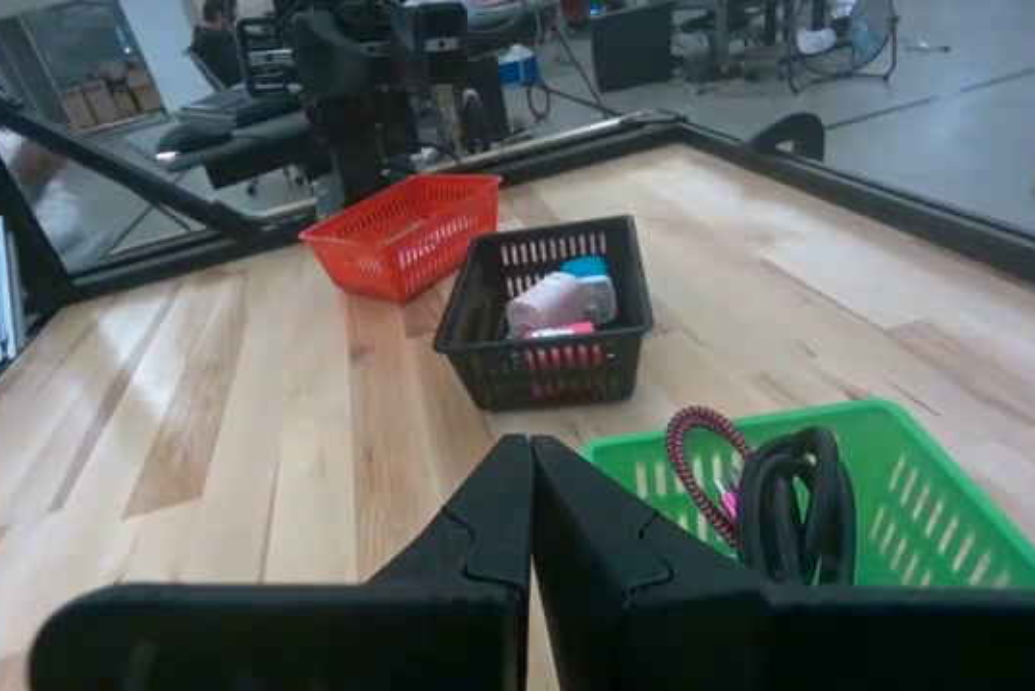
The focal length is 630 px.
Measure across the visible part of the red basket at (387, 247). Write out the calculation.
Actual size ≈ 16.4 cm
Edges: (330, 278), (498, 191)
Size in the image = √((498 − 330)² + (278 − 191)²) = 189 px
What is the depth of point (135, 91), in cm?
390.0
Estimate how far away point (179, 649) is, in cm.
3.6
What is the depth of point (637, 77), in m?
4.62
